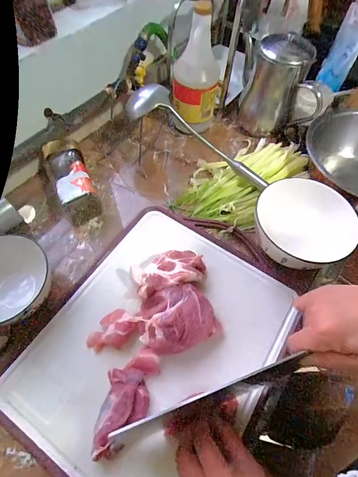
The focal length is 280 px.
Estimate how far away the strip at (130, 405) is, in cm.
32.8
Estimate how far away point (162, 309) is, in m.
0.357
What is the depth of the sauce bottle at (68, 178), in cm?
47.8
